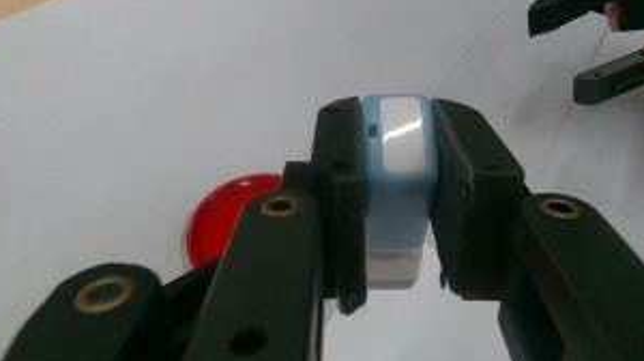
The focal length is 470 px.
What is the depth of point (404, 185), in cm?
10.1
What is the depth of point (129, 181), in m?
0.26
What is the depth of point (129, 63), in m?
0.33
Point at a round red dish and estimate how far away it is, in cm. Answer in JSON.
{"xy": [209, 230], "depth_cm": 23.1}
